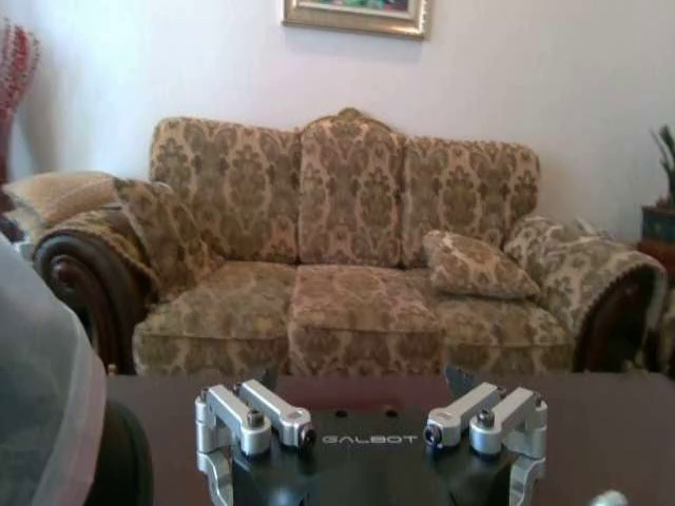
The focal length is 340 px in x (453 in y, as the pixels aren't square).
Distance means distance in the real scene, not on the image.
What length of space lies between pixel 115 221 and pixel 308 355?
2.608 ft

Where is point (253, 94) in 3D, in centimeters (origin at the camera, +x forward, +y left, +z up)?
(190.7, 49.0, 68.5)

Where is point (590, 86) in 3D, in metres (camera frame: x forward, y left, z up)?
(2.043, -1.496, 0.770)

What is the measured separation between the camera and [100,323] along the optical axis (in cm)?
115.7

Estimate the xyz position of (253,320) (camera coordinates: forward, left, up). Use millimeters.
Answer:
(1193, 306, -166)

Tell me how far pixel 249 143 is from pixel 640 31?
2315 mm

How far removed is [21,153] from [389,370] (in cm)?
216.0

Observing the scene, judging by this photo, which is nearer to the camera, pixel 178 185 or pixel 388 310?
pixel 388 310

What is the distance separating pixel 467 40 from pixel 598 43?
2.611ft

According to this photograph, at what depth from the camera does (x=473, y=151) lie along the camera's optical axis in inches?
69.97

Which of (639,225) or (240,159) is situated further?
(639,225)

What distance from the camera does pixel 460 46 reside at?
6.393 ft

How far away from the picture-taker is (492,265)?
1.429 m

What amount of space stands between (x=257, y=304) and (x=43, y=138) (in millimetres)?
1576

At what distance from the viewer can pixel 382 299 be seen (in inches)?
52.11

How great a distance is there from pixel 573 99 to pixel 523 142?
35.9 centimetres

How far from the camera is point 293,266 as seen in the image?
169.5 centimetres

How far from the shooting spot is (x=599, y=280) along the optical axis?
125.2 centimetres

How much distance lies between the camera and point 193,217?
164.8 cm

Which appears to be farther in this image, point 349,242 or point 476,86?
point 476,86

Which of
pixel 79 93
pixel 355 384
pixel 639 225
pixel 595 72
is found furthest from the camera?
pixel 639 225

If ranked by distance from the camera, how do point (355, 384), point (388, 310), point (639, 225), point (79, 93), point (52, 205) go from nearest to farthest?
point (355, 384)
point (388, 310)
point (52, 205)
point (79, 93)
point (639, 225)

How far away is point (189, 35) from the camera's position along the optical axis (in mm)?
1829
